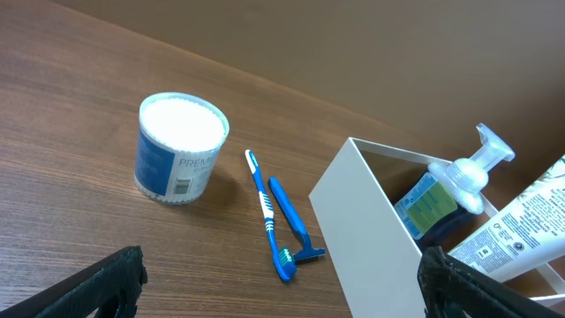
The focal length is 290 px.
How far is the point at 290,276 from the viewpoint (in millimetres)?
271

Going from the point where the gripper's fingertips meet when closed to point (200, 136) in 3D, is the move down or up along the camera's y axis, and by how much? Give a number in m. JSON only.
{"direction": "up", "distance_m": 0.055}

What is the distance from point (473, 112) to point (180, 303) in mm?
756

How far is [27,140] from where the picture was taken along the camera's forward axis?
10.57 inches

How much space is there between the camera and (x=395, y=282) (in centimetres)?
23.5

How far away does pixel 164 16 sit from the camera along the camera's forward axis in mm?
507

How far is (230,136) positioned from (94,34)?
0.291 meters

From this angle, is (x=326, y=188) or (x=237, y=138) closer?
(x=326, y=188)

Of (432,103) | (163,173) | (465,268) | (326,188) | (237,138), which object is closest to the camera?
(465,268)

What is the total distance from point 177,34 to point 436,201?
510 mm

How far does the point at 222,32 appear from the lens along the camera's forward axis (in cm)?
53.2

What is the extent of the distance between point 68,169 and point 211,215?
13.8 cm

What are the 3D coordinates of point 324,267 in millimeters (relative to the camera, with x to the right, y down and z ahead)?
(43, 113, 303)

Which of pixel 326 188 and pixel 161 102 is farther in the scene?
pixel 326 188

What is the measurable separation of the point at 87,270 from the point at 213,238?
20.6cm

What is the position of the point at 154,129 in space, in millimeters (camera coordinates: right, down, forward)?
(-107, -25, 235)

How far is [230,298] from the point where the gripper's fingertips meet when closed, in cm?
17.1

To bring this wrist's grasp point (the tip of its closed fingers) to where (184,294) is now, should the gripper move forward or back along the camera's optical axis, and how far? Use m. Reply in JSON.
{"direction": "forward", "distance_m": 0.131}

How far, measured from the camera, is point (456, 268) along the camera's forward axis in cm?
7.6

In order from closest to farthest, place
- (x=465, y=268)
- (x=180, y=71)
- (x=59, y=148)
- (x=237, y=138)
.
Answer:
(x=465, y=268), (x=59, y=148), (x=237, y=138), (x=180, y=71)

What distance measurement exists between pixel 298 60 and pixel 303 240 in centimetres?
39.5

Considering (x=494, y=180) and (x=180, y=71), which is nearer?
(x=180, y=71)

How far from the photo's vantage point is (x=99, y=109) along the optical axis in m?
0.338

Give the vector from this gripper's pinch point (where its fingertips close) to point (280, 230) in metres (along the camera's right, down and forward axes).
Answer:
(-0.003, 0.044, 0.221)

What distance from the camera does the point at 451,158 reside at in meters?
0.710

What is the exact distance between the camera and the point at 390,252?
0.243m

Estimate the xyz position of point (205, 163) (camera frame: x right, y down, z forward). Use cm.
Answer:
(-7.1, 0.4, 26.1)
